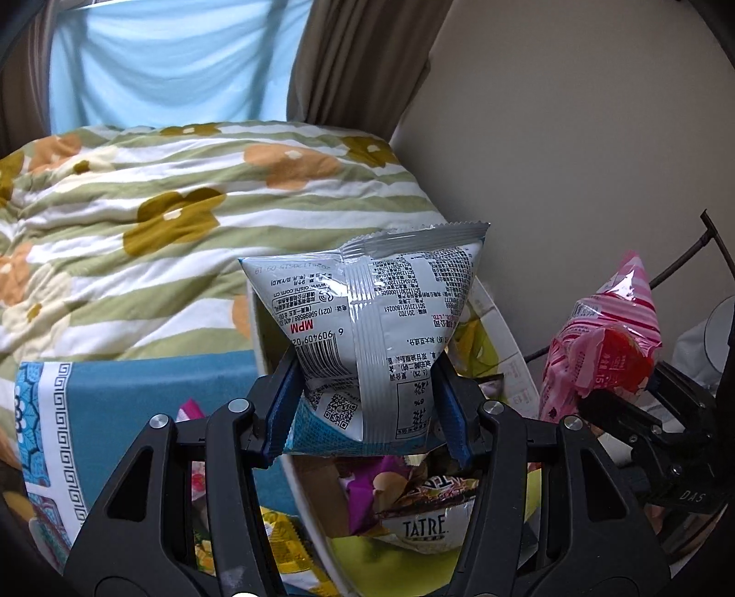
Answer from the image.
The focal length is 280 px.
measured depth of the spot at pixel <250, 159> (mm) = 703
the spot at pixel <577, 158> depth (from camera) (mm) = 543
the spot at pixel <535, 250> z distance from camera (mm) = 719
